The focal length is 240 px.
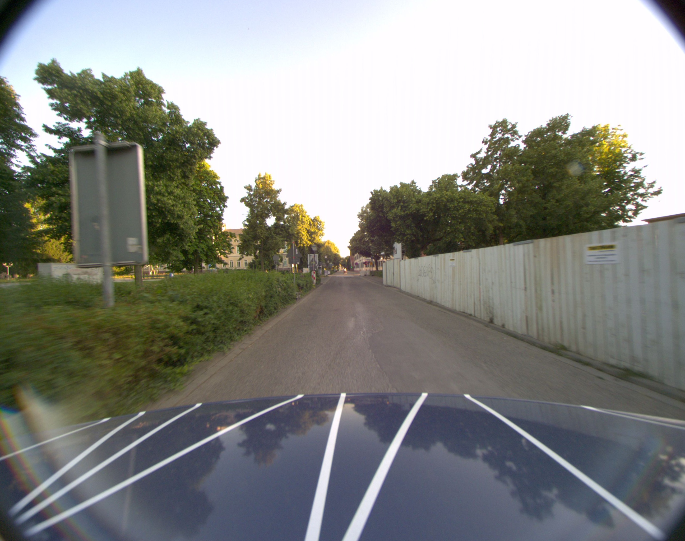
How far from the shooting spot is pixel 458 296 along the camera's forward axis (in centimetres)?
806

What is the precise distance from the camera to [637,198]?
61.7 ft

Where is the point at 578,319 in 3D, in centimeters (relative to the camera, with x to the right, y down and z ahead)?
(382, 76, 393)

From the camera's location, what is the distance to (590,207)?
18588mm

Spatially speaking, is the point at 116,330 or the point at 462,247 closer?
the point at 116,330

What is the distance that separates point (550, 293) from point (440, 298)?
5188 mm

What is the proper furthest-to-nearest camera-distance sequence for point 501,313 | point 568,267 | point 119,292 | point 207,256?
1. point 207,256
2. point 119,292
3. point 501,313
4. point 568,267

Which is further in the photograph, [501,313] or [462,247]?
[462,247]

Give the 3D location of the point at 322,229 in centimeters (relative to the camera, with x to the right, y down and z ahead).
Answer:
(-654, -1332, 7373)

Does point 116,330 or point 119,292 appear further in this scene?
point 119,292

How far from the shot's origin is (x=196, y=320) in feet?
13.0

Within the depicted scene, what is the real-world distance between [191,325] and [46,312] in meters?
2.35

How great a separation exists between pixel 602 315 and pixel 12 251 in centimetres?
2243

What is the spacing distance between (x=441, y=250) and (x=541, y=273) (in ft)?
96.8

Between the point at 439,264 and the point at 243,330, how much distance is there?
753 cm

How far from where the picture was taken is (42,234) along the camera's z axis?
11.9 meters

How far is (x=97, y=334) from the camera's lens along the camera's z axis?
8.33ft

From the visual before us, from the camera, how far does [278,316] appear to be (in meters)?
8.42

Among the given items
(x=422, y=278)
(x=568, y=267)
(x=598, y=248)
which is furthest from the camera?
(x=422, y=278)

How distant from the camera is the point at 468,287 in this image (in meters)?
7.40

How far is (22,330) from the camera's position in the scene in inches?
105

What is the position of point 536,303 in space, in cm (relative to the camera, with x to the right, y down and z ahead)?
(379, 60, 474)

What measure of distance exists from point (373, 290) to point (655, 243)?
51.4ft
